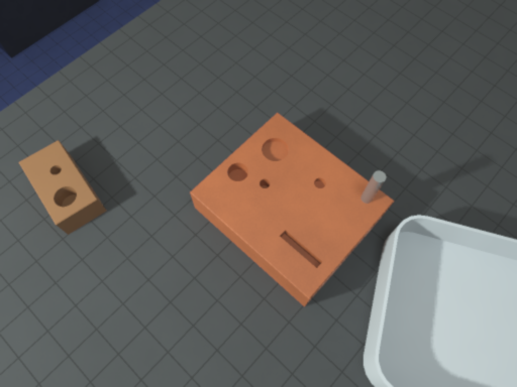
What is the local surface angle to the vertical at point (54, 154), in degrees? 90°
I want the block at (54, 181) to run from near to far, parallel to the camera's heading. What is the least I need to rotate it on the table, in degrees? 38°
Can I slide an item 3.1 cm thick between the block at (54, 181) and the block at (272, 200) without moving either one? yes
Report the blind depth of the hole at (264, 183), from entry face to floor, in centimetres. 1.1 cm
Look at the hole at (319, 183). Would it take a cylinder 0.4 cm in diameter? yes
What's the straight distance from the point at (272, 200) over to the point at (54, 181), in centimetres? 15.5 cm
